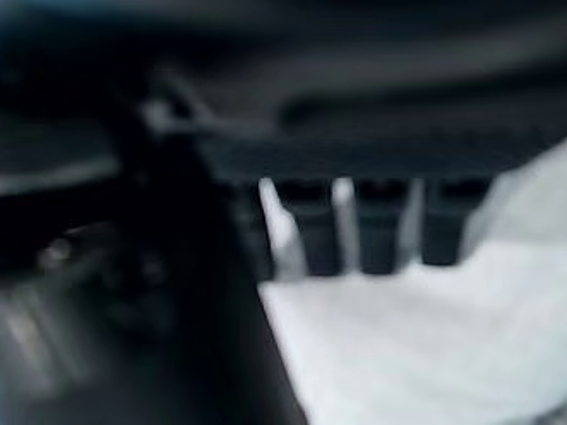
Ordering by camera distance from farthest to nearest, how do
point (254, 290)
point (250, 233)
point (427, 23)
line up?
1. point (250, 233)
2. point (254, 290)
3. point (427, 23)

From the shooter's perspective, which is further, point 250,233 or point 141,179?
point 250,233

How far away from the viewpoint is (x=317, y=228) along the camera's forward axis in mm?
140

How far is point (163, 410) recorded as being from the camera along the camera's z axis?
5.8 cm

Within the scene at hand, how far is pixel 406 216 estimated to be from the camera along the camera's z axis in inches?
5.13

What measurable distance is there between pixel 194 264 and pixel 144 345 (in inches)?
0.42

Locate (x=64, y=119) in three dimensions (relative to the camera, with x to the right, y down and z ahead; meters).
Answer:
(-0.022, -0.009, 0.059)

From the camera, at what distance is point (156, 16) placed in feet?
0.165

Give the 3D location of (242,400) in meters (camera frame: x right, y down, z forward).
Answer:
(-0.005, 0.023, 0.063)

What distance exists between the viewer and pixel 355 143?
0.222 ft

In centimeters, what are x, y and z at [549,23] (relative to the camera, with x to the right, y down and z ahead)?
(2.5, -1.8, 4.9)

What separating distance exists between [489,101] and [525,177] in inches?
5.23

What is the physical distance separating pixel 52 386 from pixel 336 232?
0.318 feet

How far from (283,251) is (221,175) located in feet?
0.326

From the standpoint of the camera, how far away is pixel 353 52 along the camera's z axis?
52mm

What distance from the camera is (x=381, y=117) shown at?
0.060 metres

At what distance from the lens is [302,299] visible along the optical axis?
0.736 ft

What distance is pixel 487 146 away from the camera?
0.228 feet

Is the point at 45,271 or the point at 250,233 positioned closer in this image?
the point at 45,271

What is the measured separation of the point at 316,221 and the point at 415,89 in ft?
0.273

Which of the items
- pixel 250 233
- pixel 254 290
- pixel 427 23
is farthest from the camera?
pixel 250 233

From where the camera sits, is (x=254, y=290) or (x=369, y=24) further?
(x=254, y=290)
